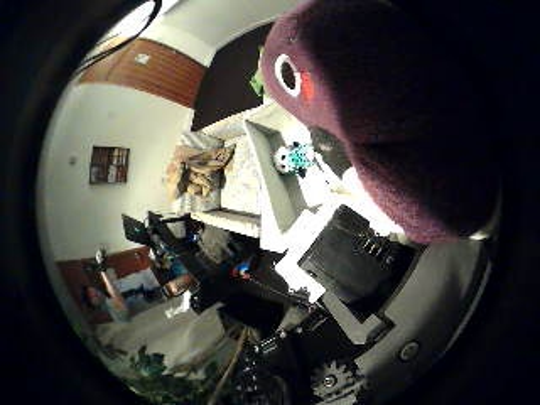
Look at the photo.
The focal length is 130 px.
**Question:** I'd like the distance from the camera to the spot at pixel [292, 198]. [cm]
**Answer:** Around 40.7 centimeters.

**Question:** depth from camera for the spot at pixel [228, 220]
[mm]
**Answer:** Around 793 millimeters.

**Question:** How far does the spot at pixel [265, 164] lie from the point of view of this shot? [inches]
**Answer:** Its depth is about 12.9 inches.

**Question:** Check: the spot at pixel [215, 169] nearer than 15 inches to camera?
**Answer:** No.

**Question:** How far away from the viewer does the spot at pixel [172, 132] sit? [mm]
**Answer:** 1798 millimeters or so.

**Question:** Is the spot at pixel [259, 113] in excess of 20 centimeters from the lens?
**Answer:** Yes.

